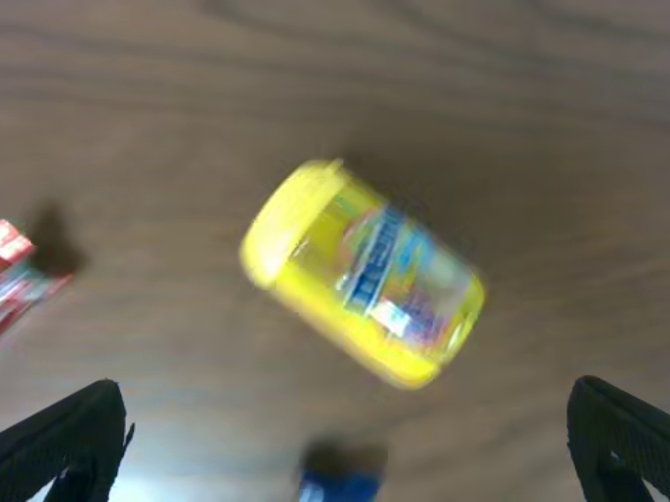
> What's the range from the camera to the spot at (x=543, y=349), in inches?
Depth: 9.0 in.
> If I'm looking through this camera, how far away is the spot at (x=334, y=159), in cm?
Close to 23.6 cm.
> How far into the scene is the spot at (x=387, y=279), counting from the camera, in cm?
17.2 cm, roughly.
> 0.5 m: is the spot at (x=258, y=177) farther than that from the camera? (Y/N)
N
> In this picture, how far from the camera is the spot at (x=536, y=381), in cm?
Its depth is about 22.6 cm.
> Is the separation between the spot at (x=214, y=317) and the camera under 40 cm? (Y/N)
Y
